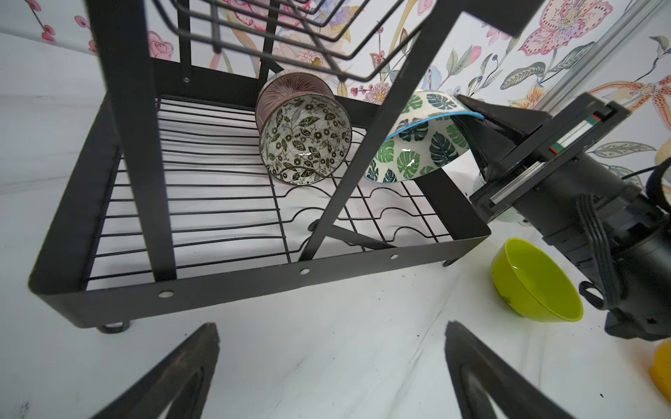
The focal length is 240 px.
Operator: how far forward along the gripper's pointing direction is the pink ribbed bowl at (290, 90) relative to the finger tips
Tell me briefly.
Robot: Around 24.9 cm forward.
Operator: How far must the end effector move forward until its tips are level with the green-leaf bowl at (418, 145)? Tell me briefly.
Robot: Close to 22.3 cm.
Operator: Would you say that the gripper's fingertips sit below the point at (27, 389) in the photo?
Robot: No.
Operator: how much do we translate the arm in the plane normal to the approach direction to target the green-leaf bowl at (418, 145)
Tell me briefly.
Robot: About 10.8 cm to the right and 2.0 cm up.
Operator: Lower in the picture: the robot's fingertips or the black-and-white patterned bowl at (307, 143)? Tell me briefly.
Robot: The robot's fingertips are lower in the picture.
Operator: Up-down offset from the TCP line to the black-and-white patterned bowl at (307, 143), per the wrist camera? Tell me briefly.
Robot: Approximately 0.9 cm up.
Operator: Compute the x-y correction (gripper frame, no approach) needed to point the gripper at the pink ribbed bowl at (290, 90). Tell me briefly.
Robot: It's 4.6 cm to the left and 7.5 cm up.
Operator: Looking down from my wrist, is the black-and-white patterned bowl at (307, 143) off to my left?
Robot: Yes.
